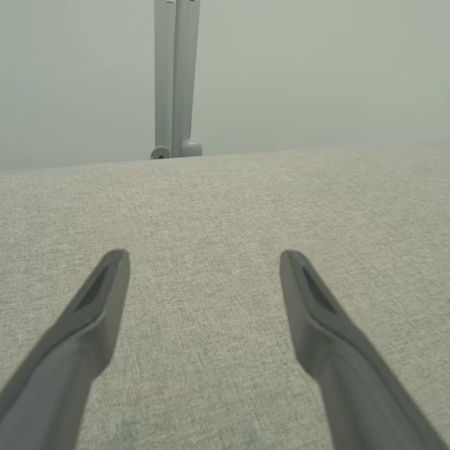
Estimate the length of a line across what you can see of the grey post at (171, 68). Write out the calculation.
Physical size ≈ 6.9 cm
Edge pixels: (154, 68), (195, 68)
Size in the image = 195 - 154 = 41 px
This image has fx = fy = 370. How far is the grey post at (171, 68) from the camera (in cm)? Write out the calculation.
Distance = focal length × physical size / size in the image = 370 × 6.9 / 41 = 62.3 cm
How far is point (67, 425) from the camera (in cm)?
6.8
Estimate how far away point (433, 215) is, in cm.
28.4
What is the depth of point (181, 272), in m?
0.21
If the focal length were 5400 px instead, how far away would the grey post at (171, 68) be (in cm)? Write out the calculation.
Distance = focal length × physical size / size in the image = 5400 × 6.9 / 41 = 908.8 cm
